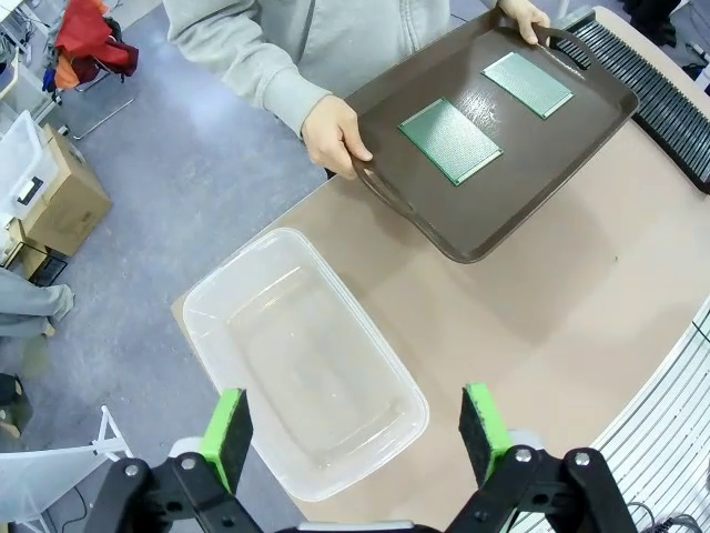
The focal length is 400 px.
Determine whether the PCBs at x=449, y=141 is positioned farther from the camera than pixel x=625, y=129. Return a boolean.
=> False
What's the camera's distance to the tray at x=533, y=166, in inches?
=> The tray at x=533, y=166 sits about 17.6 in away.
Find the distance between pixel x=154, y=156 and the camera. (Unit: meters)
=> Close to 1.820 m.
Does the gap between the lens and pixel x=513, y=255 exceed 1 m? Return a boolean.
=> False
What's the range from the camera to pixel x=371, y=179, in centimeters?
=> About 47.7 cm.
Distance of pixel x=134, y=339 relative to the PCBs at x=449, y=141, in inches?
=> They're about 63.2 in apart.
